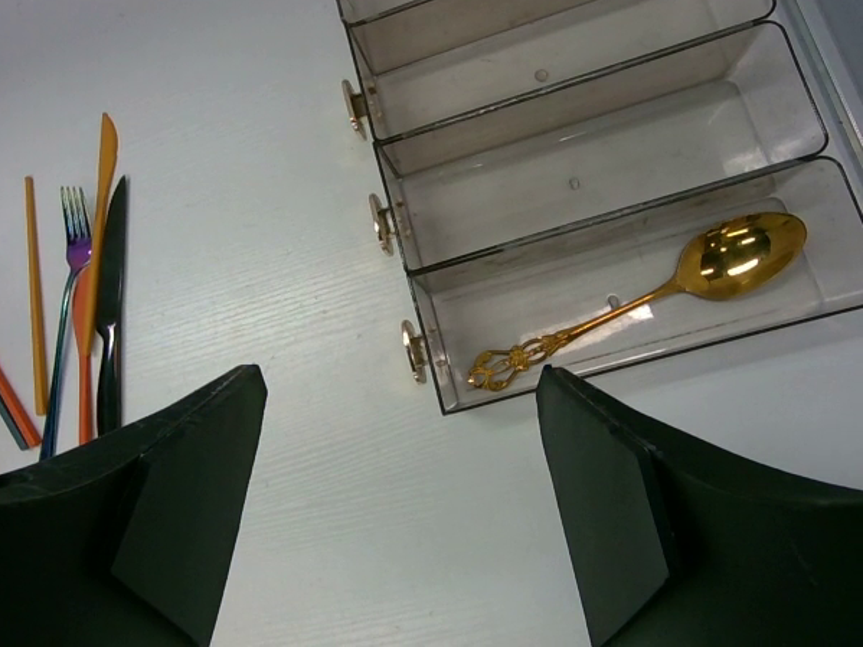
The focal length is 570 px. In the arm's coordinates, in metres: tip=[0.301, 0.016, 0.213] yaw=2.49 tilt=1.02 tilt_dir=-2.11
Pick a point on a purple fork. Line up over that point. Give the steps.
Purple fork: pixel (74, 199)
Spot straight below the gripper: (466, 381)
Offset right in the picture ≈ -0.296 m
Offset up in the picture ≈ 0.139 m
Picture right, in the arm's axes = (cos(yaw), sin(yaw)) = (cos(2.49), sin(2.49)) = (-0.795, 0.606)
Picture up, in the arm's axes = (-sin(yaw), cos(yaw)) = (-0.606, -0.795)
Move = offset right × picture right + offset up × picture up = -0.296 × (-0.795, 0.606) + 0.139 × (-0.606, -0.795) = (0.151, -0.290) m
Target = tip + move = (0.301, 0.016) + (0.151, -0.290) = (0.452, -0.274) m
Length of the move = √(0.151² + (-0.290)²) = 0.327 m
Lined up already (within 0.02 m)? 0.327 ≥ 0.02, so no
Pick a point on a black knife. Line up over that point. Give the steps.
Black knife: pixel (108, 314)
Spot straight below the gripper: (466, 381)
Offset right in the picture ≈ -0.259 m
Offset up in the picture ≈ 0.049 m
Picture right, in the arm's axes = (cos(yaw), sin(yaw)) = (cos(2.49), sin(2.49)) = (-0.795, 0.606)
Picture up, in the arm's axes = (-sin(yaw), cos(yaw)) = (-0.606, -0.795)
Move = offset right × picture right + offset up × picture up = -0.259 × (-0.795, 0.606) + 0.049 × (-0.606, -0.795) = (0.176, -0.196) m
Target = tip + move = (0.301, 0.016) + (0.176, -0.196) = (0.477, -0.180) m
Length of the move = √(0.176² + (-0.196)²) = 0.263 m
Lined up already (within 0.02 m)? 0.263 ≥ 0.02, so no
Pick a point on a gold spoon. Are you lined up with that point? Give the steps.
Gold spoon: pixel (734, 258)
Spot straight below the gripper: (466, 381)
Offset right in the picture ≈ 0.149 m
Offset up in the picture ≈ 0.065 m
Picture right, in the arm's axes = (cos(yaw), sin(yaw)) = (cos(2.49), sin(2.49)) = (-0.795, 0.606)
Picture up, in the arm's axes = (-sin(yaw), cos(yaw)) = (-0.606, -0.795)
Move = offset right × picture right + offset up × picture up = 0.149 × (-0.795, 0.606) + 0.065 × (-0.606, -0.795) = (-0.158, 0.039) m
Target = tip + move = (0.301, 0.016) + (-0.158, 0.039) = (0.143, 0.055) m
Length of the move = √((-0.158)² + 0.039²) = 0.163 m
Lined up (within 0.02 m)? 0.163 ≥ 0.02, so no
